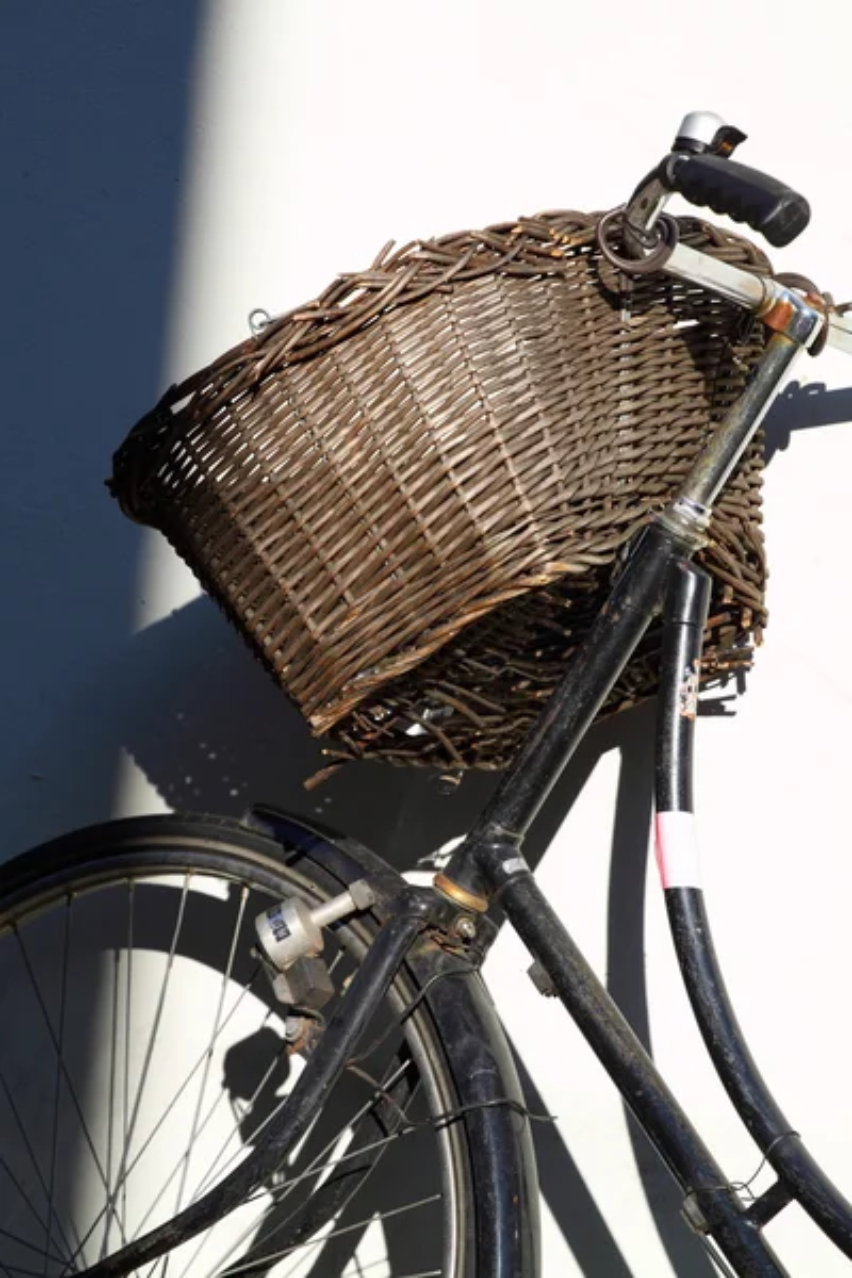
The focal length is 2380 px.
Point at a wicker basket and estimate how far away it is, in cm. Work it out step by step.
Location: (456, 482)
Opposite edges: (207, 584), (757, 341)
Size in the image = √((757 - 207)² + (584 - 341)²) = 601 px
True size ≈ 38.5 cm
Distance from the camera = focal length · true size / size in the image = 2380 · 38.5 / 601 = 152.5 cm
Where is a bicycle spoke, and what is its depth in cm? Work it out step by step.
Location: (209, 1051)
Opposite edges: (162, 1272), (243, 885)
Size in the image = √((243 - 162)² + (1272 - 885)²) = 395 px
True size ≈ 31.7 cm
Distance from the camera = focal length · true size / size in the image = 2380 · 31.7 / 395 = 191.0 cm
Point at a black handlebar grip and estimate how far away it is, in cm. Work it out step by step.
Location: (740, 194)
Opposite edges: (665, 162), (806, 224)
Size in the image = √((806 - 665)² + (224 - 162)²) = 154 px
True size ≈ 9.5 cm
Distance from the camera = focal length · true size / size in the image = 2380 · 9.5 / 154 = 146.8 cm
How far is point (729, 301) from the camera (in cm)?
154.6
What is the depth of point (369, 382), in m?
1.513
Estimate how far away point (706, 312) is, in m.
1.558
